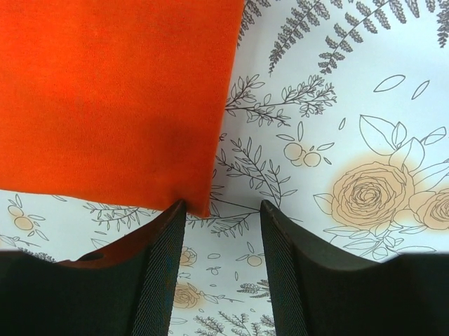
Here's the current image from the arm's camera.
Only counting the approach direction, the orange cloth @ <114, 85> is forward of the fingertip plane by 0.028m.
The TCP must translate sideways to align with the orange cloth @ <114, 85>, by 0.049m to the left.
